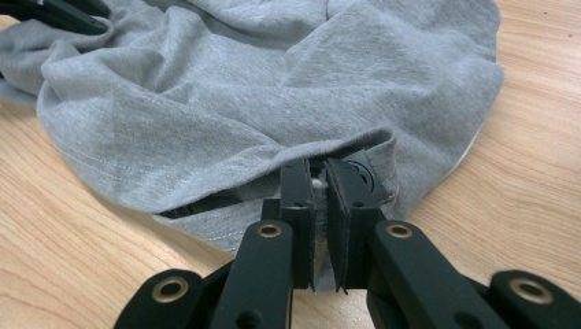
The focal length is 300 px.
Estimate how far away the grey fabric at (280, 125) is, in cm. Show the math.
Actual size ≈ 24.2 cm
Opposite edges: (44, 125), (480, 125)
Apparent size = 480 − 44 = 436 px
Depth = focal length × actual size / apparent size = 300 × 24.2 / 436 = 16.7 cm
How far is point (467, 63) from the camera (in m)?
0.173
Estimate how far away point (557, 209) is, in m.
0.149
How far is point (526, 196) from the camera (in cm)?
15.4
